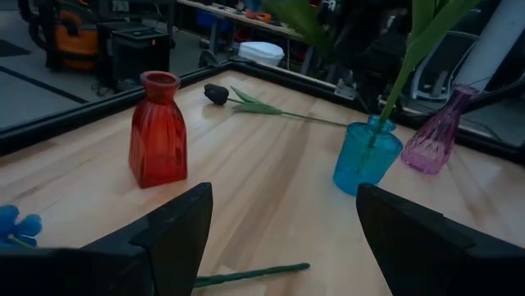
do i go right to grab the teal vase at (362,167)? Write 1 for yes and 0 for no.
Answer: 1
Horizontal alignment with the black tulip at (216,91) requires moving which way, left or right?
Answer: Left.
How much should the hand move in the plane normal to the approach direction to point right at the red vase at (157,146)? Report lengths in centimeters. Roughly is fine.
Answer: Left by 12 cm, down by 3 cm.
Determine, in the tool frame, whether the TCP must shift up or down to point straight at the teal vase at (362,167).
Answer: Down.
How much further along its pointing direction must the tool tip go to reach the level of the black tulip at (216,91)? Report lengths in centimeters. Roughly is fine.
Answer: 40 cm.
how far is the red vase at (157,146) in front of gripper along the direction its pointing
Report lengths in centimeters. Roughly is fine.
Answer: 15 cm.
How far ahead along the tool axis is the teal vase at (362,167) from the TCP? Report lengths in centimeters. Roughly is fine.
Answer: 20 cm.
